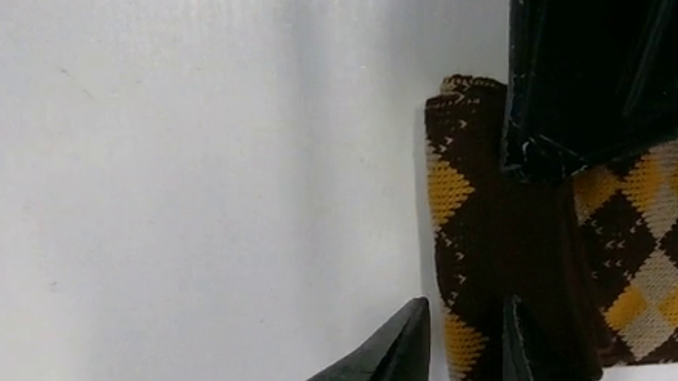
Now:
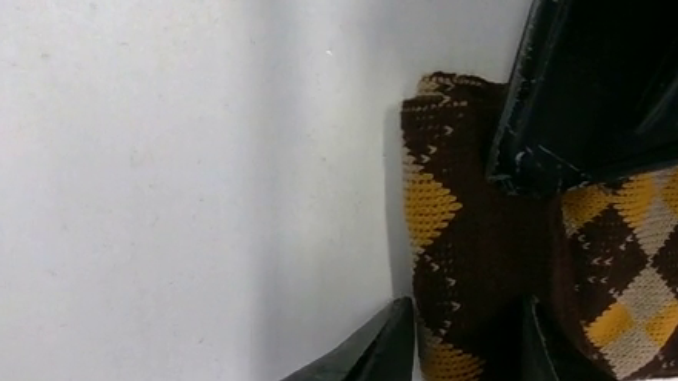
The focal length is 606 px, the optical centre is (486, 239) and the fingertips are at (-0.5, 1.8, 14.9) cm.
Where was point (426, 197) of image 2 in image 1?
[443, 181]
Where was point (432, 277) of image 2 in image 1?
[446, 251]
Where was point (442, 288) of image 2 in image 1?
[452, 262]
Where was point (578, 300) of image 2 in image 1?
[597, 286]
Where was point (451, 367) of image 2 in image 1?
[462, 338]
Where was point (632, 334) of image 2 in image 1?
[647, 315]
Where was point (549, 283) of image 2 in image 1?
[560, 265]
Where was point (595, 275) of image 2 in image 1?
[610, 259]
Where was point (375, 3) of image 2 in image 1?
[401, 23]
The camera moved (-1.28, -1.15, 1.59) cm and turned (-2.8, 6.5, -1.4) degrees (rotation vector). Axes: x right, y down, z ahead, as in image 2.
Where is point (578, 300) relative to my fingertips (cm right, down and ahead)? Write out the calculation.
Match in image 1: (597, 286)
Lens distortion: small
With the camera's turn undone = (597, 286) rotated by (2.8, -6.5, 1.4) degrees = (526, 258)
Disparity in x = 526 - 578 = -52 px
Pixels from centre = 526 - 486 = 40 px
Depth = (focal length · move right - pixels from centre · move ahead) / disparity = (606 · (-1.28) - 40 · 1.59) / (-52) = (-775.68 - 63.6) / (-52) = -839.28 / (-52) = 16.1 cm
Right of the camera = (x - centre x) · depth / focal length = (578 - 486) · 16.1 / 606 = 2.4 cm
Down from the camera = (y - centre y) · depth / focal length = (300 - 239) · 16.1 / 606 = 1.6 cm
Offset = (right, down, depth) - fingertips = (2.4, 1.6, 16.1) - (-0.5, 1.8, 14.9) = (2.9, -0.2, 1.2) cm
If I closed now, would that point be between the fingertips? maybe
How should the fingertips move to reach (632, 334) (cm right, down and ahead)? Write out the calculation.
Match in image 1: (647, 315)
Lens distortion: small
With the camera's turn undone = (647, 315) rotated by (2.8, -6.5, 1.4) degrees = (573, 287)
Disparity in x = 573 - 632 = -59 px
Pixels from centre = 573 - 486 = 87 px
Depth = (focal length · move right - pixels from centre · move ahead) / disparity = (606 · (-1.28) - 87 · 1.59) / (-59) = (-775.68 - 138.33) / (-59) = -914.01 / (-59) = 15.5 cm
Right of the camera = (x - centre x) · depth / focal length = (632 - 486) · 15.5 / 606 = 3.7 cm
Down from the camera = (y - centre y) · depth / focal length = (334 - 239) · 15.5 / 606 = 2.4 cm
Offset = (right, down, depth) - fingertips = (3.7, 2.4, 15.5) - (-0.5, 1.8, 14.9) = (4.2, 0.6, 0.6) cm
If I closed now, would that point be between the fingertips? maybe
